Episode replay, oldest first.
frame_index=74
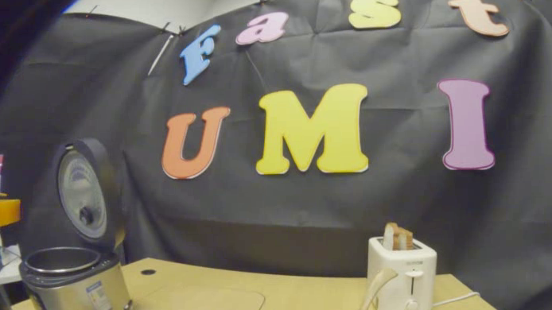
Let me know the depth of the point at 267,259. I'd estimate 0.763 m.
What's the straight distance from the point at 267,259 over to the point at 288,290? Looks like 0.182 m.
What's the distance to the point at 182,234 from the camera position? Approximately 0.915 m.
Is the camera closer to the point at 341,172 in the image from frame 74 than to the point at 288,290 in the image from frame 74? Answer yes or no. No
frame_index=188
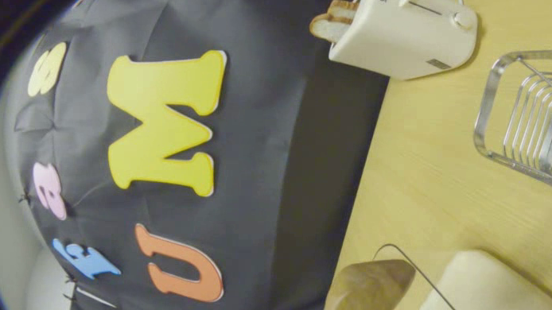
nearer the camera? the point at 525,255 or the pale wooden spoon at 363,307 Looks like the pale wooden spoon at 363,307.
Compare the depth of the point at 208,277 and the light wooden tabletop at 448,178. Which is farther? The point at 208,277 is further.
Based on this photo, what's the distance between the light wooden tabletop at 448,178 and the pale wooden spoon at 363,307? Looks like 0.295 m.
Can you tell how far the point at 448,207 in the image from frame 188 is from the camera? Approximately 0.281 m.
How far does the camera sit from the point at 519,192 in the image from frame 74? About 0.486 m.
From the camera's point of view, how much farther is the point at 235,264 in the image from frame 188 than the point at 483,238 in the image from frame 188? Depth difference is 0.475 m.
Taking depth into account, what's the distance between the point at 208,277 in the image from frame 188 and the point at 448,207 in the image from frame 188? About 0.696 m, straight-line.
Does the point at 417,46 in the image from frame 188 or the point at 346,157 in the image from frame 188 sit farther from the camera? I think the point at 346,157 in the image from frame 188.
